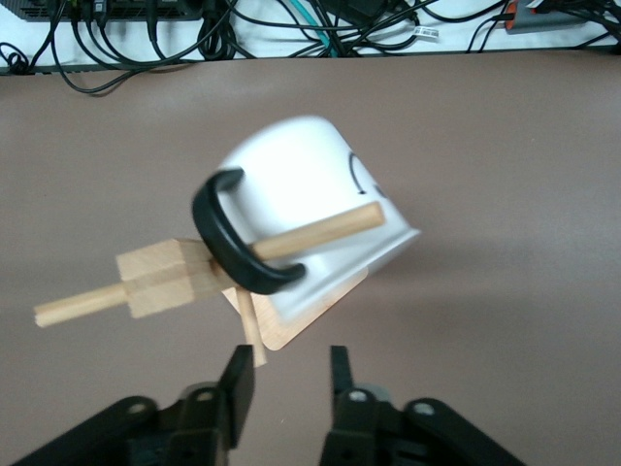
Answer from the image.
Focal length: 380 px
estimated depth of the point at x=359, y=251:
183 mm
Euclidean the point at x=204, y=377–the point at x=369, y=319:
220 mm
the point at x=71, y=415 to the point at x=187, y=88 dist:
448 mm
